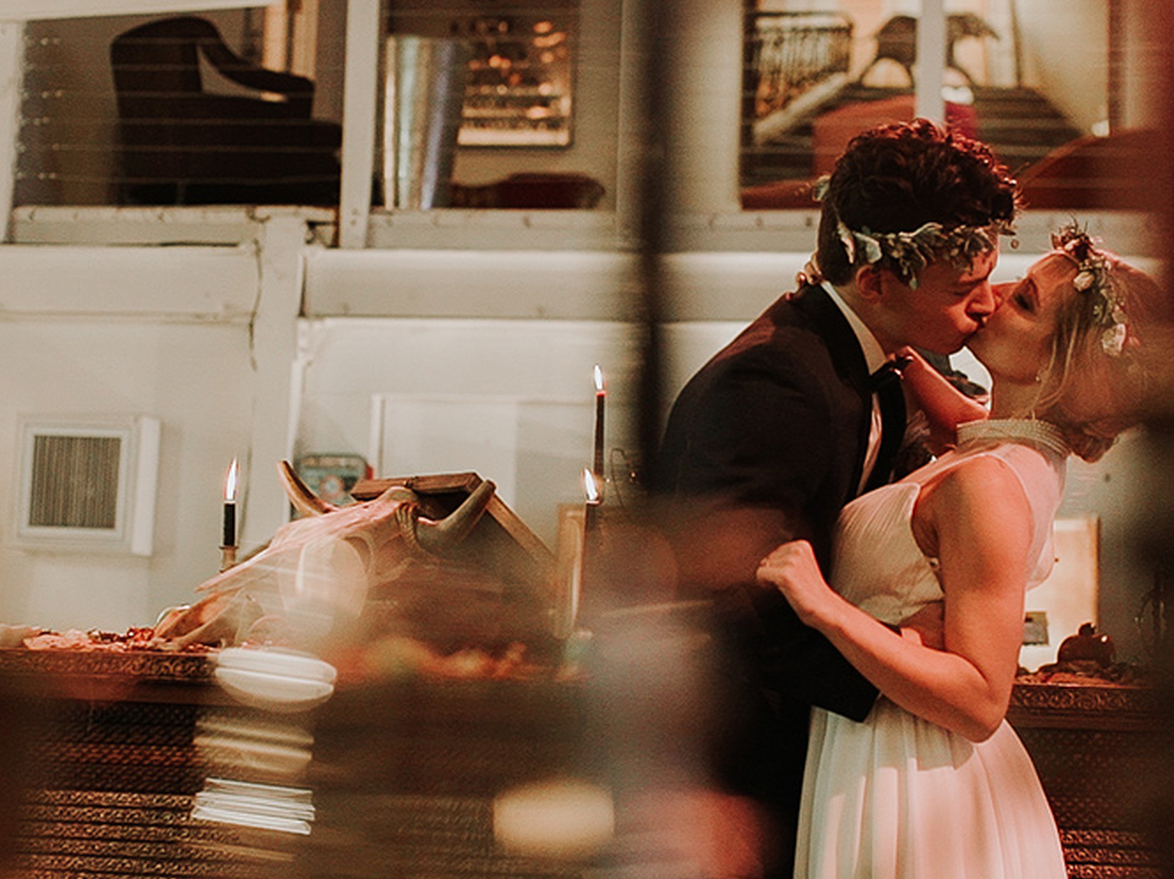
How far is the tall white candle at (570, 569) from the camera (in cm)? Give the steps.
Edge pixels: (571, 502), (568, 637)
Physical size: about 14.1 cm
Size in pixels = sqrt((571 - 568)^2 + (637 - 502)^2) = 135 px
Focal length: about 1560 px
Depth = focal length * physical size / size in pixels = 1560 * 14.1 / 135 = 162.9 cm
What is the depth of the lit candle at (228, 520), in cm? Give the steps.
Edge pixels: (230, 461), (228, 568)
Physical size: about 18.1 cm
Size in pixels = sqrt((230 - 228)^2 + (568 - 461)^2) = 107 px
Depth = focal length * physical size / size in pixels = 1560 * 18.1 / 107 = 263.9 cm
